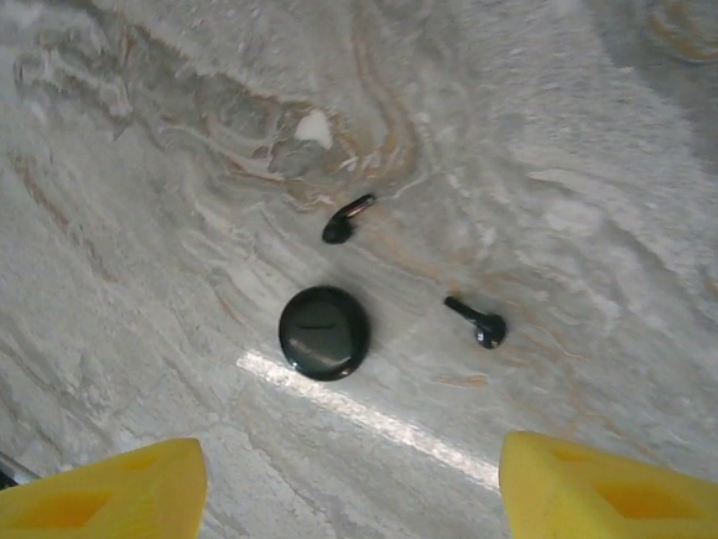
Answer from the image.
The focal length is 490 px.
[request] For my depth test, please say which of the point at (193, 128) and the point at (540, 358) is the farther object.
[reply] The point at (193, 128).
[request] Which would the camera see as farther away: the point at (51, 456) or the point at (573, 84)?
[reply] The more distant is the point at (51, 456).
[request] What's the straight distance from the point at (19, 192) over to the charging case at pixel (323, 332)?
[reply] Around 9.7 inches.
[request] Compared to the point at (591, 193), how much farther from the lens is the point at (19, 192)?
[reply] 4.3 inches, approximately.
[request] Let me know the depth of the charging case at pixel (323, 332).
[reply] Somewhere near 9.5 inches.
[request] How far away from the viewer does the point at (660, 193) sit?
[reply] That's 8.1 inches.
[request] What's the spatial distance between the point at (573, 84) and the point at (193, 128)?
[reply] ~7.9 inches
